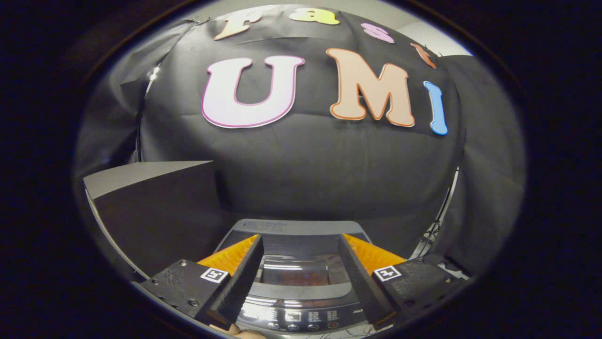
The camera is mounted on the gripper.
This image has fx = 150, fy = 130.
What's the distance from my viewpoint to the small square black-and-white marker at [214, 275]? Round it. 6 cm.
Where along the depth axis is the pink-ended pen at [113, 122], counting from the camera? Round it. Can't see any pink-ended pen.
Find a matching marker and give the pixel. [386, 273]
